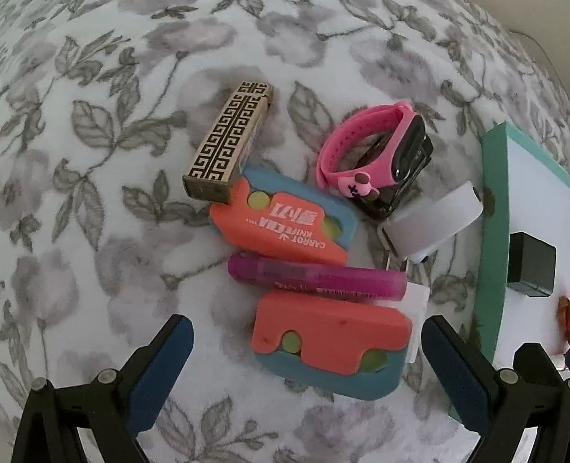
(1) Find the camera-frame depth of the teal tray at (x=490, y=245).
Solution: Close to 156 millimeters.
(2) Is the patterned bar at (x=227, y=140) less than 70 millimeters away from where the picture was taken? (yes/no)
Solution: no
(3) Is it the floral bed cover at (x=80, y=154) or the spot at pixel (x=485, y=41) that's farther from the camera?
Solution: the spot at pixel (x=485, y=41)
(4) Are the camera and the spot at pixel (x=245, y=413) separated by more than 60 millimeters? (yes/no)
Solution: yes
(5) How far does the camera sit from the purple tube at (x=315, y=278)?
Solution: Somewhere near 118 millimeters.
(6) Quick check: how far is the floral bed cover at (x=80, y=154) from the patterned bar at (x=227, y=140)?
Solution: Best guess: 106 millimeters.
